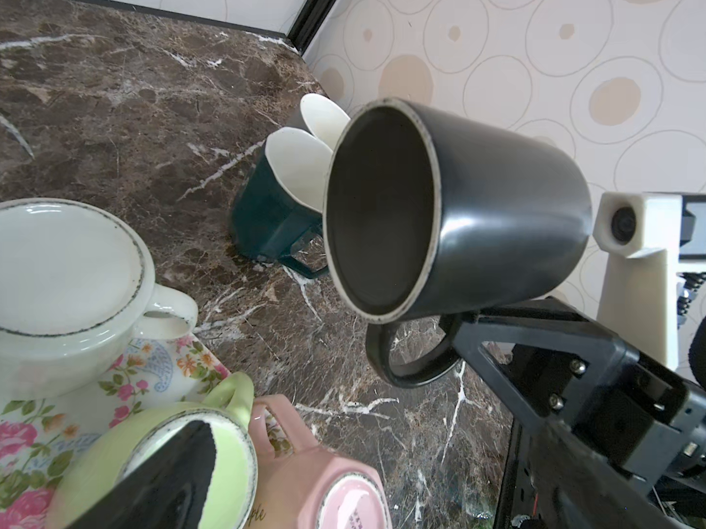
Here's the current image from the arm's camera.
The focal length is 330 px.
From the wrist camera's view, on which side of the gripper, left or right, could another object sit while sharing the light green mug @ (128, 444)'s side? left
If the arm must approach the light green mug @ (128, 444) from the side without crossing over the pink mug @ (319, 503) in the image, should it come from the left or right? left
